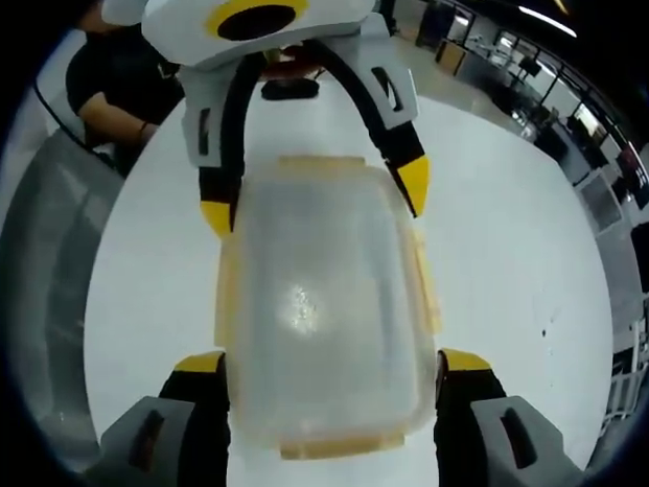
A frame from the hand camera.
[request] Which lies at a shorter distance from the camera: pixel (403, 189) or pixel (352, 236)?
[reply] pixel (403, 189)
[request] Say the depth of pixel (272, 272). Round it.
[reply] 0.14 m
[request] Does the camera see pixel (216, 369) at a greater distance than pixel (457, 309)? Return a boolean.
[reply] false
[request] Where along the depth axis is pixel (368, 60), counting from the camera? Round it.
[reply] 0.07 m
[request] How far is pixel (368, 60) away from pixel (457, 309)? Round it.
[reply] 0.21 m
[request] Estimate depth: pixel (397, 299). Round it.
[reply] 0.13 m
